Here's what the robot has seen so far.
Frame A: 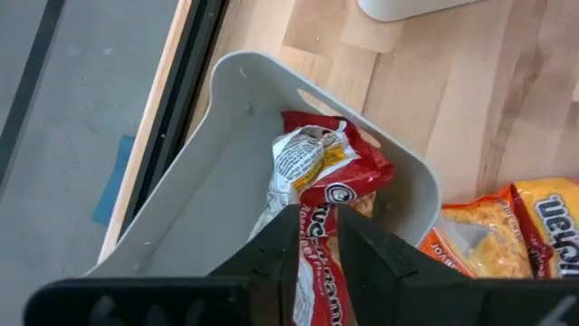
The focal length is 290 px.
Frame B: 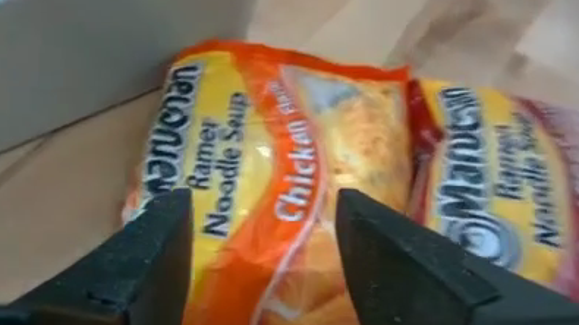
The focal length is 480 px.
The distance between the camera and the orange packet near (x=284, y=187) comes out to 159 millimeters.
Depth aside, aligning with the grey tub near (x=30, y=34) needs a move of 73 millimeters to the left and 31 millimeters up.
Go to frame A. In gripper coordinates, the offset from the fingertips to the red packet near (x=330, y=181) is 8 millimeters to the right, 1 millimeter up and 30 millimeters forward.
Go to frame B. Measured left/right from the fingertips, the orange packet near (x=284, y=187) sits 11 millimeters to the right.
